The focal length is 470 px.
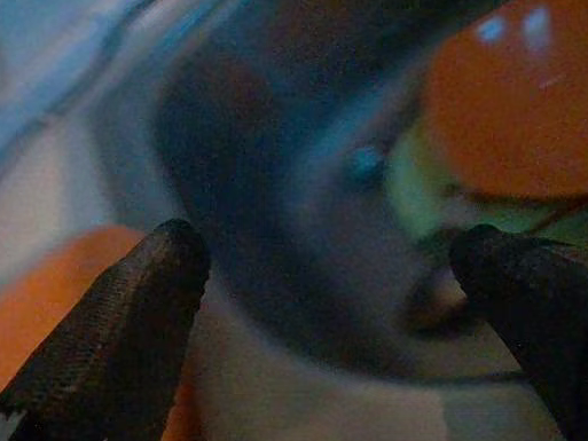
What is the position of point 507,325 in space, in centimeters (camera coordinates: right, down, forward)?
(4.0, 2.0, 8.5)

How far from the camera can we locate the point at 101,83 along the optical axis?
1.362ft

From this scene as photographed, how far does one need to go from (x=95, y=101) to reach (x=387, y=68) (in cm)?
26.9

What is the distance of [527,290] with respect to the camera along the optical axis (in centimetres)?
7.7

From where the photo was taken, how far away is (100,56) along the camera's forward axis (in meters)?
0.42

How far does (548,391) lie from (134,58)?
0.41 metres

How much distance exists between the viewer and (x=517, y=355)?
0.08 m

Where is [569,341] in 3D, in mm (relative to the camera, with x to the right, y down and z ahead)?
(41, 18, 68)

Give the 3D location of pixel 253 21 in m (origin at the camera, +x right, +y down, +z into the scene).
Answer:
(-0.032, -0.160, 0.370)

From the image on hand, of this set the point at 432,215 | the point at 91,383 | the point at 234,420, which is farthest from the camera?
the point at 432,215

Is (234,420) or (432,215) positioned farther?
(432,215)

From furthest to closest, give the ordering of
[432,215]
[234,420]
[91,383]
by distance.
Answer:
1. [432,215]
2. [234,420]
3. [91,383]

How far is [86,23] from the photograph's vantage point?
0.42 meters

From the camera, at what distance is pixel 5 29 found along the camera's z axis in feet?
1.30

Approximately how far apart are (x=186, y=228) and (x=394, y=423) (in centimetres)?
6.6

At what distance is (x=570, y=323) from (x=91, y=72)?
0.45 metres

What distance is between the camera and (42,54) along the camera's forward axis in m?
0.41

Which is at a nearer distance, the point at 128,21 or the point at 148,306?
the point at 148,306

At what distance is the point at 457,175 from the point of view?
0.31 metres

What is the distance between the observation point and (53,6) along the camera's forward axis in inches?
15.82

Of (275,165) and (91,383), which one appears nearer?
(91,383)

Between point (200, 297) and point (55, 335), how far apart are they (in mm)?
38

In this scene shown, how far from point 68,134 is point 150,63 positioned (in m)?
0.09
